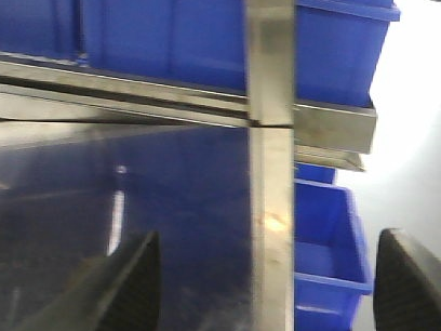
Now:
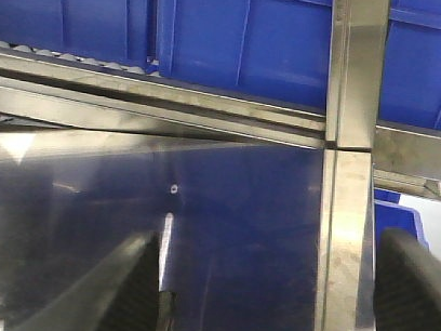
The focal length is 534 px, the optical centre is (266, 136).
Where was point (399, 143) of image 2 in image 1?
[317, 119]
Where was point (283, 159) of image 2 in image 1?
[209, 137]
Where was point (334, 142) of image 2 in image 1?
[258, 120]
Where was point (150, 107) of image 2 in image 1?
[81, 97]
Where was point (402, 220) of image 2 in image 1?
[335, 198]
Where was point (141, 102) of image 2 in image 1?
[71, 92]
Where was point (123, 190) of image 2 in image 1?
[56, 172]
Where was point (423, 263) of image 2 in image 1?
on the gripper
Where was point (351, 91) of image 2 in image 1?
[269, 73]
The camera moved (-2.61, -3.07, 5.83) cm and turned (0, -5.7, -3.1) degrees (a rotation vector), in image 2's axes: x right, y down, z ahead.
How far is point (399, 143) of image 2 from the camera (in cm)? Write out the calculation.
Match in image 1: (317, 119)
Lens distortion: small
Without the rotation = (317, 119) rotated by (0, 5.7, 3.1) degrees = (372, 123)
Parallax in x = 372 - 399 = -27 px
Pixels from centre = 372 - 266 = 106 px
Depth = (focal length * move right - pixels from centre * move ahead) / parallax = (534 * (-2.61) - 106 * 5.83) / (-27) = (-1393.74 - 617.98) / (-27) = -2011.72 / (-27) = 74.5 cm
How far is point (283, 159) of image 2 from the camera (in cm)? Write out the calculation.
Match in image 1: (209, 137)
Lens distortion: small
Without the rotation = (209, 137) rotated by (0, 5.7, 3.1) degrees = (262, 135)
Parallax in y = 135 - 159 = -24 px
Pixels from centre = 135 - 136 = -1 px
Depth = (focal length * move down - pixels from centre * move ahead) / parallax = (534 * (-3.07) - (-1) * 5.83) / (-24) = (-1639.38 - (-5.83)) / (-24) = -1633.55 / (-24) = 68.1 cm
